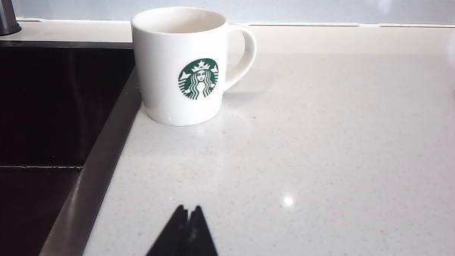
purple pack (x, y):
no purple pack visible
